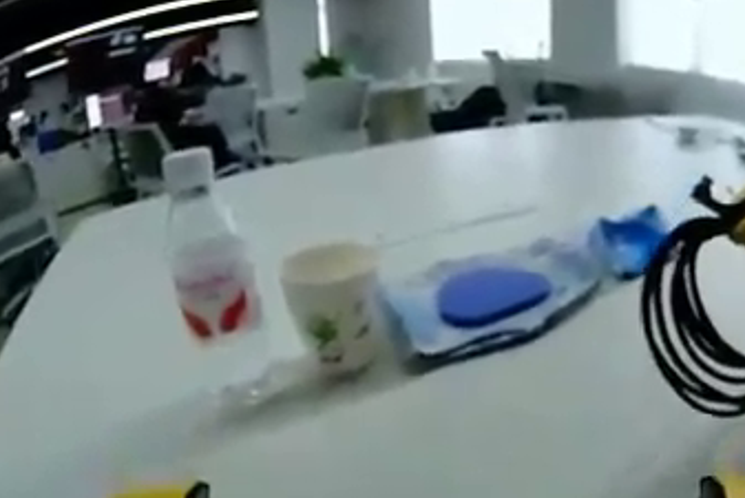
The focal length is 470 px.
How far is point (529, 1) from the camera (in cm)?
305.0
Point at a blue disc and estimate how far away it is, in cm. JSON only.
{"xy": [478, 295], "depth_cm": 40.9}
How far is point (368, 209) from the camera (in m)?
0.667
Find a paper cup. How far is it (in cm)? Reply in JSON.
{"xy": [328, 282], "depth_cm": 29.4}
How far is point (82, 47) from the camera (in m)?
2.123
